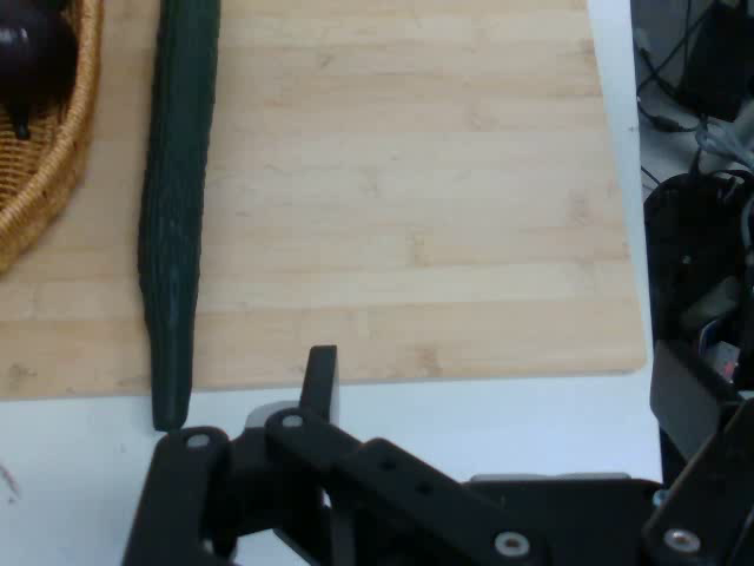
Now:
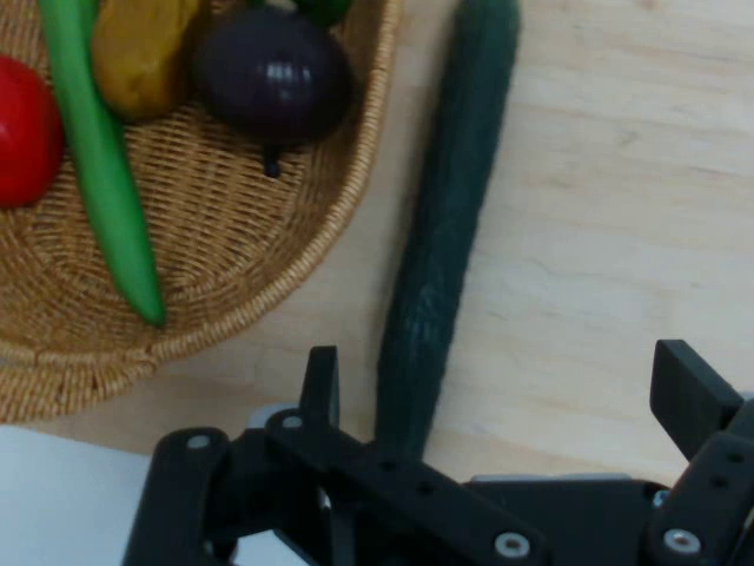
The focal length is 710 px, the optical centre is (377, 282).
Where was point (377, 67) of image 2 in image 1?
[84, 16]
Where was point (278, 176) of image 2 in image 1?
[29, 138]
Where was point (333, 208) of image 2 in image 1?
[62, 132]
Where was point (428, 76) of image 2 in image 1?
[152, 37]
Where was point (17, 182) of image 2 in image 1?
out of view
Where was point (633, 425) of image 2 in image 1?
[364, 273]
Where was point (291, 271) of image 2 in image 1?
[29, 186]
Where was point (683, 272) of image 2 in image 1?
[385, 152]
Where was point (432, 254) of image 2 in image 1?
[171, 169]
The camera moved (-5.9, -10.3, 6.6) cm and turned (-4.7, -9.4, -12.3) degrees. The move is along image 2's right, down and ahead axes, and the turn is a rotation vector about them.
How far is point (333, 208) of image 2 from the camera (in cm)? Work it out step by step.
Same point in image 1: (62, 132)
Lens distortion: small
With the camera's turn undone = (62, 132) rotated by (4.7, 9.4, 12.3) degrees = (230, 30)
Parallax in y = 30 - 208 = -178 px
Pixels from centre = 30 - 282 = -252 px
Depth = (focal length * move down - pixels from centre * move ahead) / parallax = (710 * (-10.3) - (-252) * 6.6) / (-178) = (-7313 - (-1663.2)) / (-178) = -5649.8 / (-178) = 31.7 cm
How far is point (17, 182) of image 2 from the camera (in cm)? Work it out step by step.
Same point in image 1: out of view, so can't triangulate
Depth ≈ 37.4 cm
